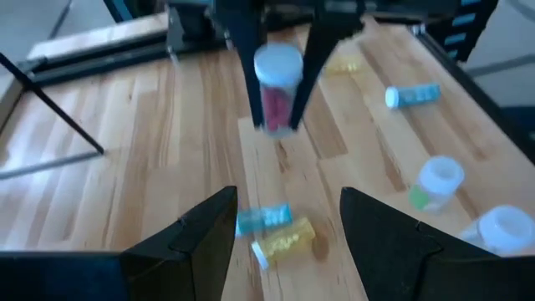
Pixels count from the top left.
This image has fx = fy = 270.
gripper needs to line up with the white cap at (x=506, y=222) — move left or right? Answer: Right.
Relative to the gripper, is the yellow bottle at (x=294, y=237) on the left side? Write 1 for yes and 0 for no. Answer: 0
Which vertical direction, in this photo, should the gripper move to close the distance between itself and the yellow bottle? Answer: Down.
